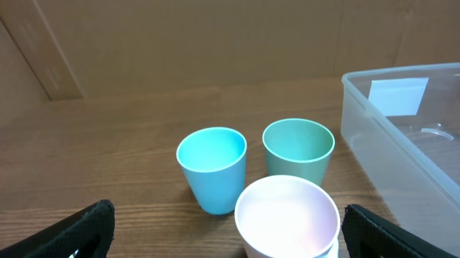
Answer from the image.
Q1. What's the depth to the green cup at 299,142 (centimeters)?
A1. 29.4 centimetres

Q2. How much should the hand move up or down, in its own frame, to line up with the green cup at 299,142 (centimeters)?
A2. 7.1 centimetres down

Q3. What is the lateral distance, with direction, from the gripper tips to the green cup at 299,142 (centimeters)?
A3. 8.6 centimetres to the right

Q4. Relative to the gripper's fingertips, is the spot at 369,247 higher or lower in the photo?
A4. lower

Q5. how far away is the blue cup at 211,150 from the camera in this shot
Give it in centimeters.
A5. 29.0 centimetres

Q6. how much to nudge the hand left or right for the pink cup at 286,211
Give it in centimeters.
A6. 5.3 centimetres to the right

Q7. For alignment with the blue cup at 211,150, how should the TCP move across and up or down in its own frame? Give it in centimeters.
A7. 2.4 centimetres to the left, 7.8 centimetres down

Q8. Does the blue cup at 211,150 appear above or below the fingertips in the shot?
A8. above

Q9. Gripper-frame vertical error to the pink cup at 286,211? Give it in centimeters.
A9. 9.4 centimetres down

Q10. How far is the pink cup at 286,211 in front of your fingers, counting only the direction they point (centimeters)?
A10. 9.2 centimetres

